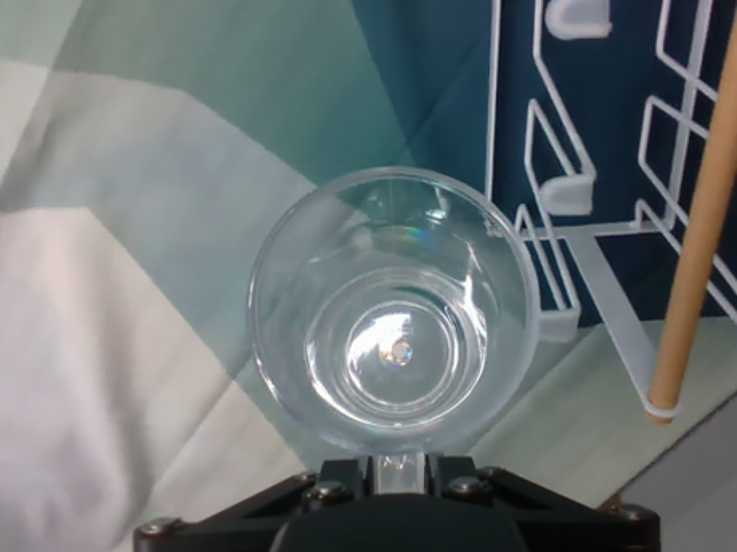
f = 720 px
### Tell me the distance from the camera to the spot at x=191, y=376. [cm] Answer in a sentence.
Along the camera's viewing axis, the spot at x=191, y=376 is 58 centimetres out.

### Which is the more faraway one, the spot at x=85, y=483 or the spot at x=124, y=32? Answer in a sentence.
Seen from the camera, of the spot at x=85, y=483 and the spot at x=124, y=32 the further one is the spot at x=85, y=483.

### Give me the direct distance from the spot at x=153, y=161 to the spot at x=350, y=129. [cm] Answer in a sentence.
Between the spot at x=153, y=161 and the spot at x=350, y=129, the distance is 13 centimetres.

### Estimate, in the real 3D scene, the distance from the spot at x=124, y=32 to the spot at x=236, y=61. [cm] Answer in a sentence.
The 3D distance between the spot at x=124, y=32 and the spot at x=236, y=61 comes to 6 centimetres.

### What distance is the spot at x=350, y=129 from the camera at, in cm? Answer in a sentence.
The spot at x=350, y=129 sits 47 centimetres from the camera.

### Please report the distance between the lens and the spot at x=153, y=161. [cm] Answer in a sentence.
The spot at x=153, y=161 is at a depth of 48 centimetres.

